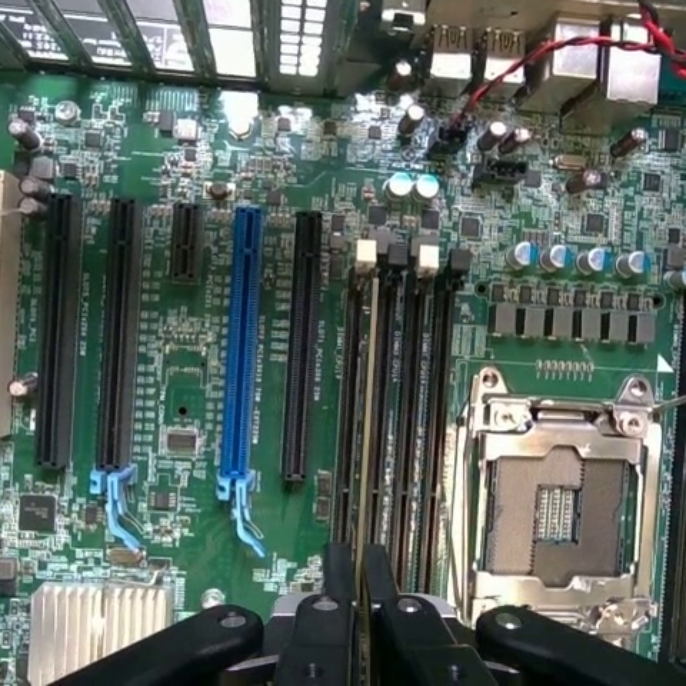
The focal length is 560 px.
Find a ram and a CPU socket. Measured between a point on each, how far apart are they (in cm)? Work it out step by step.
Ram: at (362, 428), depth ~ 19.8 cm
CPU socket: at (560, 508), depth ~ 20.3 cm
Offset across the image ~ 7.9 cm
Depth offset = 20.3 - 19.8 = 0.5 cm
Distance = sqrt(offset across the image**2 + depth offset**2) = sqrt(7.9**2 + 0.5**2) = 7.9 cm
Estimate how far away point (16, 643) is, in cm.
19.3
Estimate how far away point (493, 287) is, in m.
0.202
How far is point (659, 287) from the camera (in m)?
0.206
